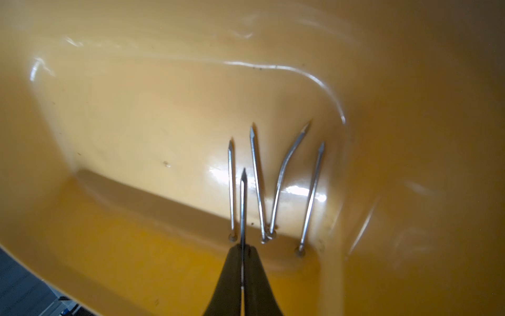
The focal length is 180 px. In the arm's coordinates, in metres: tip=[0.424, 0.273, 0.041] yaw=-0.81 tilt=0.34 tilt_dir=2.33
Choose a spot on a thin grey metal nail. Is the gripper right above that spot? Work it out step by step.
Thin grey metal nail: pixel (300, 249)
Spot straight below the gripper: (258, 220)
Error right in the picture ~ 0.029 m
Error up in the picture ~ -0.013 m
Picture right, in the arm's axes = (cos(yaw), sin(yaw)) = (cos(-0.81), sin(-0.81)) = (0.689, -0.724)
Picture up, in the arm's axes = (-sin(yaw), cos(yaw)) = (0.724, 0.689)
Move = error right * picture right + error up * picture up = 0.029 * (0.689, -0.724) + (-0.013) * (0.724, 0.689) = (0.011, -0.030) m
Goal = tip + move = (0.424, 0.273) + (0.011, -0.030) = (0.435, 0.243) m
Distance to move = sqrt(0.011**2 + (-0.030)**2) = 0.032 m
Lined up (within 0.02 m)? 0.032 >= 0.02, so no
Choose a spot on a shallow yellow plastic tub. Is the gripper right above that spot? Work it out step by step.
Shallow yellow plastic tub: pixel (134, 84)
Spot straight below the gripper: (258, 220)
Error right in the picture ~ -0.077 m
Error up in the picture ~ 0.076 m
Picture right, in the arm's axes = (cos(yaw), sin(yaw)) = (cos(-0.81), sin(-0.81)) = (0.689, -0.724)
Picture up, in the arm's axes = (-sin(yaw), cos(yaw)) = (0.724, 0.689)
Move = error right * picture right + error up * picture up = -0.077 * (0.689, -0.724) + 0.076 * (0.724, 0.689) = (0.002, 0.108) m
Goal = tip + move = (0.424, 0.273) + (0.002, 0.108) = (0.426, 0.381) m
Distance to move = sqrt(0.002**2 + 0.108**2) = 0.108 m
Lined up (within 0.02 m)? 0.108 >= 0.02, so no
